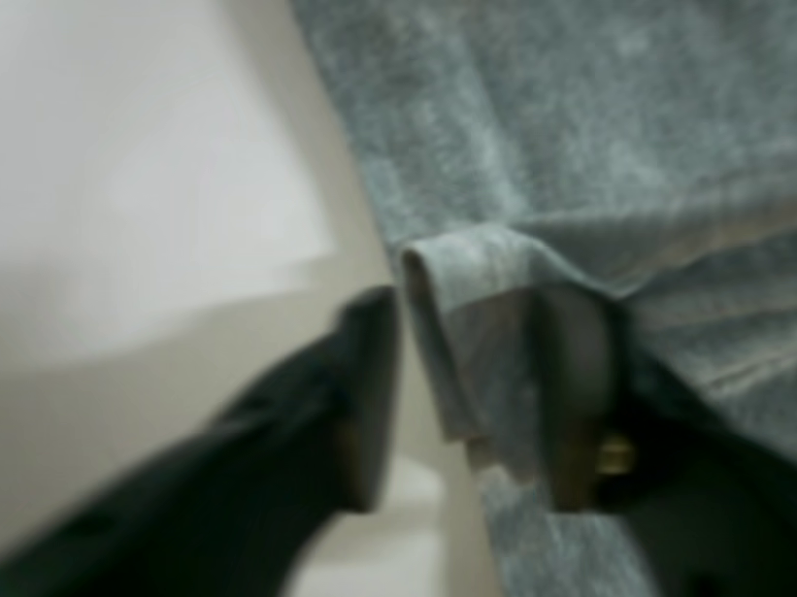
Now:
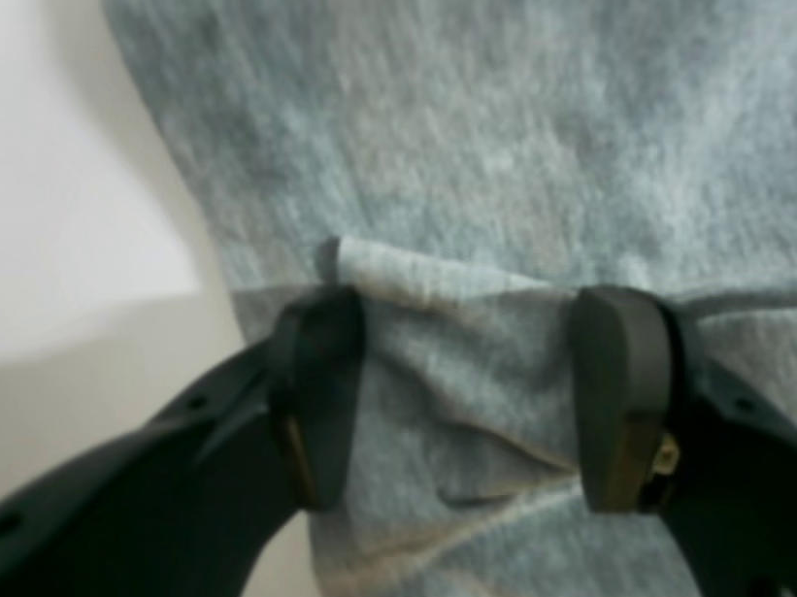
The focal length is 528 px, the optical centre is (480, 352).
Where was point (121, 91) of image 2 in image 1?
[276, 33]
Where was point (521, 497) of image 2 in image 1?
hidden
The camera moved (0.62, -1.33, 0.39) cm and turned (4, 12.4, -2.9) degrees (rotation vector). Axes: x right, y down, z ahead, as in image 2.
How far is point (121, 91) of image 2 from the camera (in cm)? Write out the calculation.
In image 1: (276, 33)
Lens distortion: small
Corrected for the turn = (276, 33) rotated by (-4, -12.4, 2.9) degrees = (160, 36)
Shift in y = 36 - 91 = -55 px
Pixels from centre = 36 - 352 = -316 px
Depth = (focal length · move down - pixels from centre · move ahead) / shift = (528 · (-1.33) - (-316) · 0.39) / (-55) = (-702.24 - (-123.24)) / (-55) = -579 / (-55) = 10.5 cm
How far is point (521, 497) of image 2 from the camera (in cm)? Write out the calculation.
In image 1: hidden, so can't triangulate
Depth ≈ 11.6 cm
